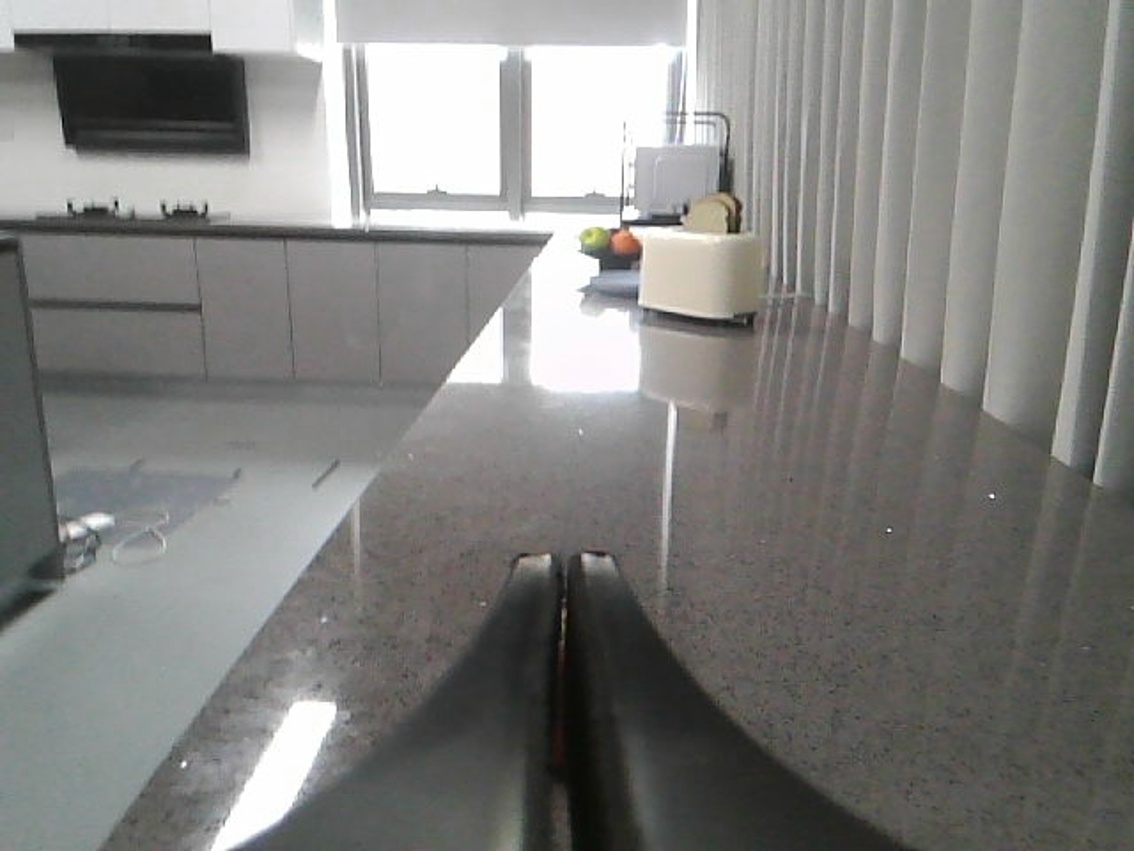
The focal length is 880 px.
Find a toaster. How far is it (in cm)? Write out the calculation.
Location: (704, 273)
Edges: (639, 270), (763, 279)
Apparent span = √((763 − 639)² + (279 − 270)²) = 124 px
True span ≈ 23.2 cm
Depth = focal length × true span ÷ apparent span = 880 × 23.2 ÷ 124 = 164.6 cm
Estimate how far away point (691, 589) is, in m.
0.585
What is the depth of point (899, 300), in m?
1.406
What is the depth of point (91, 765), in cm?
171.2
